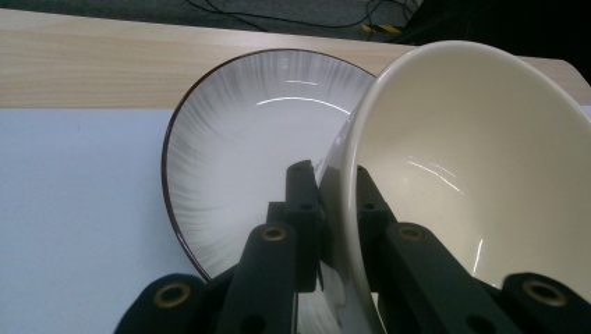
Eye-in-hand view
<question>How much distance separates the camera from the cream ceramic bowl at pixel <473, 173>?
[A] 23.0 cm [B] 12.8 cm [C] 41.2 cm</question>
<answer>[B]</answer>
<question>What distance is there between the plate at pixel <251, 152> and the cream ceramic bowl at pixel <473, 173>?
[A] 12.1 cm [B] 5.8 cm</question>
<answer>[A]</answer>
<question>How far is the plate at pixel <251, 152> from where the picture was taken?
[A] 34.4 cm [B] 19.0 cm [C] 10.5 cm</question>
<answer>[B]</answer>
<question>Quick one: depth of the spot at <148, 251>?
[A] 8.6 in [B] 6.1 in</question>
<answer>[B]</answer>
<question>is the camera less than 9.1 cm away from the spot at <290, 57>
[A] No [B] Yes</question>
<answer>[A]</answer>
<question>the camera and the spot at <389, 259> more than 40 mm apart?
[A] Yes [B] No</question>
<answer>[A]</answer>
